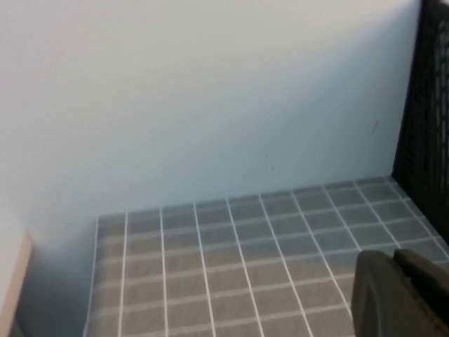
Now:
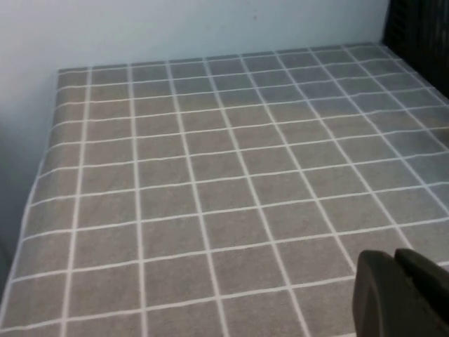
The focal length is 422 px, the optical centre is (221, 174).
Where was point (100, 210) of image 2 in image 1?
out of view
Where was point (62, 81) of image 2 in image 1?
[102, 230]
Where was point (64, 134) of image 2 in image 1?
[106, 298]
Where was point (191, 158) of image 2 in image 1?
[219, 328]
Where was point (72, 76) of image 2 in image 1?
[111, 224]
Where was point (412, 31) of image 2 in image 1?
[417, 178]
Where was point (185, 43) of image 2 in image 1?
[210, 188]
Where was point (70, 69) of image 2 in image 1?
[109, 215]
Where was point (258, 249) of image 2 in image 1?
out of view
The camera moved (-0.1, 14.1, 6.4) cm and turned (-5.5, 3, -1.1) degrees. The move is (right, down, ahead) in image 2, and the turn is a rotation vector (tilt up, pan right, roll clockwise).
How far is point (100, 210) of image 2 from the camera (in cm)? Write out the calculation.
Same point in image 1: out of view, so can't triangulate
Depth ≈ 36.4 cm
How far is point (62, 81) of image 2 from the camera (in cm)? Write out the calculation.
Same point in image 1: (102, 230)
Lens distortion: small
With the camera's turn undone = (102, 230) rotated by (5.5, -3, 1.1) degrees = (78, 187)
Disparity in y = 187 - 81 = 106 px
Pixels from centre = 187 - 174 = 13 px
Depth = (focal length * move down - pixels from centre * move ahead) / disparity = (422 * 14.1 - 13 * 6.4) / 106 = (5950.2 - 83.2) / 106 = 5867 / 106 = 55.3 cm
